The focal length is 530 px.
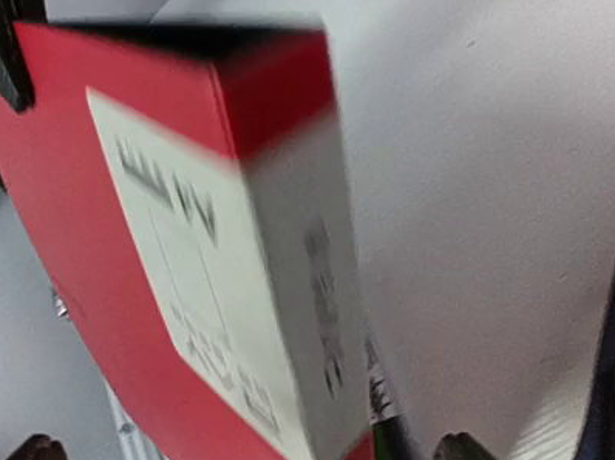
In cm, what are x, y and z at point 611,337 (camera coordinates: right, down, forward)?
(13.1, 4.7, 20.2)

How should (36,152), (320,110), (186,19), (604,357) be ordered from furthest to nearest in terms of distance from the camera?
(186,19) > (604,357) > (36,152) > (320,110)

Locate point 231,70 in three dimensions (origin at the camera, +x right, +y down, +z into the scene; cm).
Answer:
(-1.0, -2.1, 6.6)

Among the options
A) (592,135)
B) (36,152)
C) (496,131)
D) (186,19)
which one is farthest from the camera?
(186,19)

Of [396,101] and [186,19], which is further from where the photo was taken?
[186,19]

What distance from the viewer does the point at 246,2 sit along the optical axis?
0.502 m

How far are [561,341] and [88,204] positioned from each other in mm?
258

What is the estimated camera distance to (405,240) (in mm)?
349

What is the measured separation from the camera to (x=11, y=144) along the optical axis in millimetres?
190

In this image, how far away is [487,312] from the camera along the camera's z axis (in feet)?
1.005

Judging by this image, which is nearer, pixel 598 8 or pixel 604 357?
pixel 604 357

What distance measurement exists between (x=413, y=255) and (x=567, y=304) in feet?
0.347

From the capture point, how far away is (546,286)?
29.0cm

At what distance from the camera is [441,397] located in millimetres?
310

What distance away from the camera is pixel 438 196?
0.343 m

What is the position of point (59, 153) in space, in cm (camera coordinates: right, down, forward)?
(-7.2, -2.2, 14.3)

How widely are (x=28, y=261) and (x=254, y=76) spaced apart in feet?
2.169

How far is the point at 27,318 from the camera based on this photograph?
593 millimetres

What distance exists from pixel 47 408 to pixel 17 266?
210mm

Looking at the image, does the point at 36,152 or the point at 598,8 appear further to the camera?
the point at 598,8

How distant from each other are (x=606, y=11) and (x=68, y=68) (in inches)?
13.13

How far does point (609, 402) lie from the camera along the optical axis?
0.196 metres
